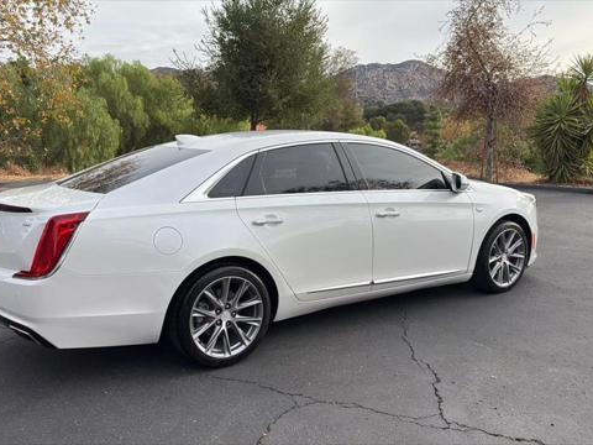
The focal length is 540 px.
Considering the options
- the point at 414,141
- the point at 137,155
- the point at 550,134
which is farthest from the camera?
the point at 414,141

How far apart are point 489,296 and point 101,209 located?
3.55m

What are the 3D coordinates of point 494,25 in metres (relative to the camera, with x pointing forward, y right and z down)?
(14.47, 5.25, -5.23)

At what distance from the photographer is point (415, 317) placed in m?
4.50

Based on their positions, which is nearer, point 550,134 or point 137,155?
point 137,155

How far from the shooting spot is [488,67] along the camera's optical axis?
47.2ft

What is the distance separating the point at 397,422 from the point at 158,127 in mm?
25266

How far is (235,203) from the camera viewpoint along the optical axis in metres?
3.53

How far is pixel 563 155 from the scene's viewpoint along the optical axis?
1409cm

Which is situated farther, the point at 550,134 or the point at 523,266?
the point at 550,134

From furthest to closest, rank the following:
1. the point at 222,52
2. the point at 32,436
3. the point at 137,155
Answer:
1. the point at 222,52
2. the point at 137,155
3. the point at 32,436

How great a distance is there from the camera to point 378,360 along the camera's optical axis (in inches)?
145

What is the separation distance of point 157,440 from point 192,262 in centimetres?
102

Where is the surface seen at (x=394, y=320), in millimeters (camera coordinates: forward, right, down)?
(4415, 798, 800)

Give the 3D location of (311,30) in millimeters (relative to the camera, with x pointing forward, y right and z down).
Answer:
(19560, 553, -6967)

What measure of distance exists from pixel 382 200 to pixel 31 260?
2.49 meters

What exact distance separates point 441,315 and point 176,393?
7.67 feet

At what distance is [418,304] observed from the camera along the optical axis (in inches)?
189

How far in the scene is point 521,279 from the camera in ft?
18.3

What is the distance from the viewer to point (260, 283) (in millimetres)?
3586

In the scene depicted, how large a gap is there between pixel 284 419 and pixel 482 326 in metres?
2.04

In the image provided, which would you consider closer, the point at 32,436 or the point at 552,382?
the point at 32,436

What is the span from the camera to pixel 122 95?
2389 centimetres
